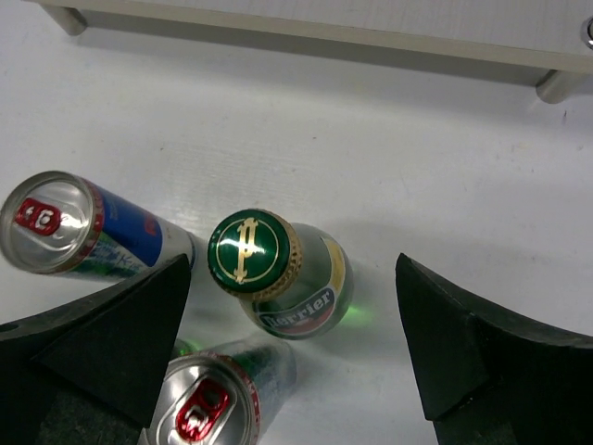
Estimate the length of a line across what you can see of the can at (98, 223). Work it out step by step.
Actual size ≈ 4.9 cm
Edge pixels: (94, 277), (102, 188)
Size in the image = sqrt((102 - 94)^2 + (277 - 188)^2) = 89 px
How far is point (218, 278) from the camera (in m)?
0.107
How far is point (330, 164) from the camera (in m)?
0.308
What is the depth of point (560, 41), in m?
0.241
